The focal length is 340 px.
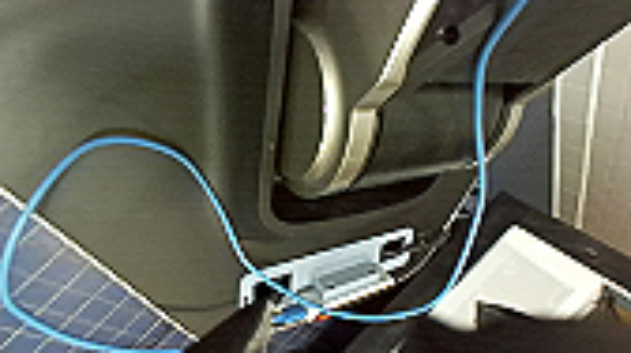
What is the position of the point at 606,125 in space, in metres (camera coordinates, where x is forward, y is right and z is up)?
(1.140, 1.006, 0.204)

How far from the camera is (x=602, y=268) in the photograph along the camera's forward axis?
0.76 meters

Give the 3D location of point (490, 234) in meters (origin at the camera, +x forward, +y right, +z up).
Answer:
(0.910, 0.485, -0.133)

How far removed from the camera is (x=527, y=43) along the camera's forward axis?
0.17 metres

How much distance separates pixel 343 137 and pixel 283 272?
0.587 ft

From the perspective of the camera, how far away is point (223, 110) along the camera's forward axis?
232 mm

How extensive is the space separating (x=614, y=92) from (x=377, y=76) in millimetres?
1262

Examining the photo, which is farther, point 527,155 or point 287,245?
point 527,155

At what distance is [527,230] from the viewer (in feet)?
2.86

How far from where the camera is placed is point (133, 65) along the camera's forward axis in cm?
19.9

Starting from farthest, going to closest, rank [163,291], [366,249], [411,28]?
[366,249] > [163,291] > [411,28]

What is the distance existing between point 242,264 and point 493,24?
248 millimetres

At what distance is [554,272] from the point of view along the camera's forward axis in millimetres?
797

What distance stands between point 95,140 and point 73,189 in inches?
1.50

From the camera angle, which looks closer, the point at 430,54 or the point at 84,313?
the point at 430,54

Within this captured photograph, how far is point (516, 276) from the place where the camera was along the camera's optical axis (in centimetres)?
82.9

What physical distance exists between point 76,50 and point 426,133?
0.21 meters

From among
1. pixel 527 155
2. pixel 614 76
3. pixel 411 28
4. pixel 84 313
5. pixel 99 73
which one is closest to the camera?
pixel 411 28

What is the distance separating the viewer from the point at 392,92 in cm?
17.7

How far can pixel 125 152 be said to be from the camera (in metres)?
0.21

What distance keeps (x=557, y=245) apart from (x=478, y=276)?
0.648 ft

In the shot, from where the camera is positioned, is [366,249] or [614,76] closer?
[366,249]

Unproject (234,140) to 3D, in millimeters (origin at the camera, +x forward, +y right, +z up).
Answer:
(239, -54, 32)
